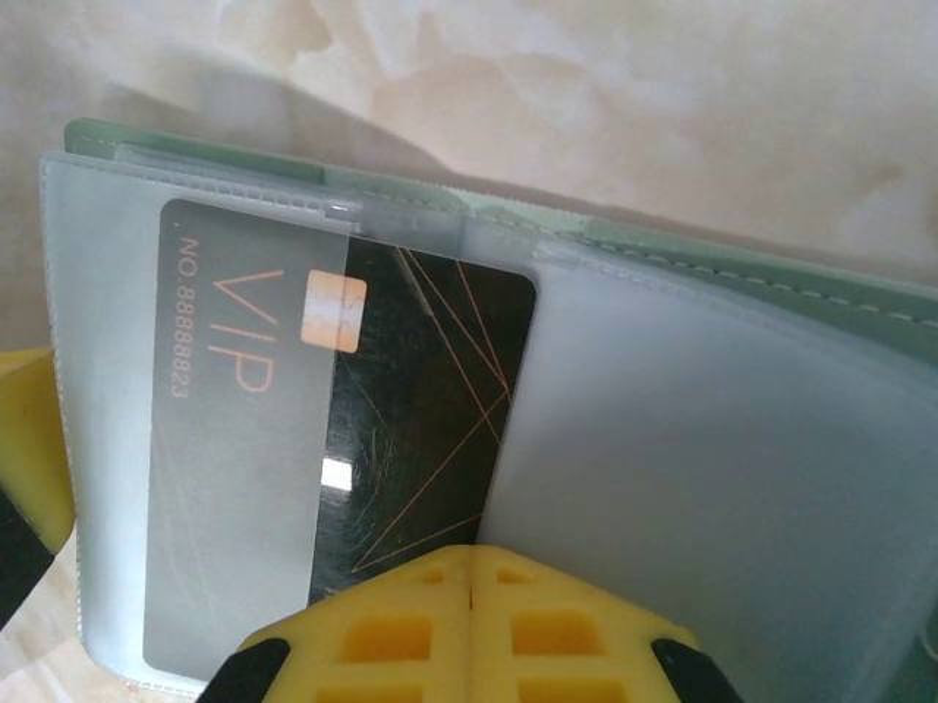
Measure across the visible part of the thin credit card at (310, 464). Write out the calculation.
Physical size ≈ 5.6 cm
Endpoints: (152, 431), (485, 501)
Size in the image = sqrt((485 - 152)^2 + (501 - 431)^2) = 340 px
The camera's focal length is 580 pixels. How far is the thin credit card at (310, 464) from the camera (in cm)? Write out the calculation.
Distance = focal length * physical size / size in the image = 580 * 5.6 / 340 = 9.6 cm
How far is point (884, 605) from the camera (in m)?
0.071
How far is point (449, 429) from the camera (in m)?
0.088
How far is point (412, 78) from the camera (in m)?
0.087
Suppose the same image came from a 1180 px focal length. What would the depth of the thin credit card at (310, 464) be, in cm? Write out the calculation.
Distance = focal length * physical size / size in the image = 1180 * 5.6 / 340 = 19.4 cm
